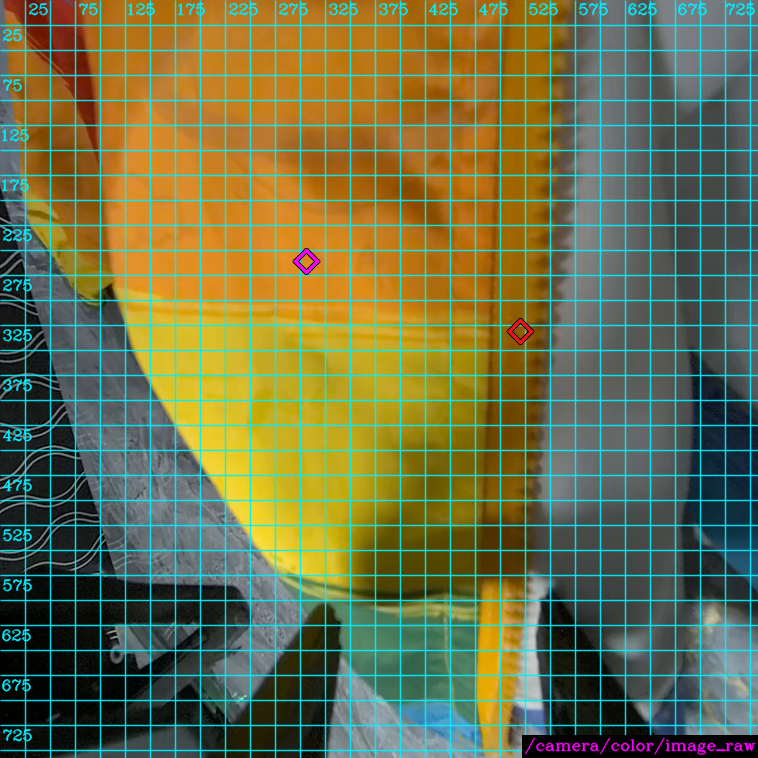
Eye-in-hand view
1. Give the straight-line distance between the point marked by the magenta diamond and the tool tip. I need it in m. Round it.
About 0.07 metres
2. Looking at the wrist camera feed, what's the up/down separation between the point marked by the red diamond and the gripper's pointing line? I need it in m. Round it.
0.06 metres up
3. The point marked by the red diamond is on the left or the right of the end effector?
Right
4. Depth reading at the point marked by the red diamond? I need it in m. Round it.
About 0.08 metres
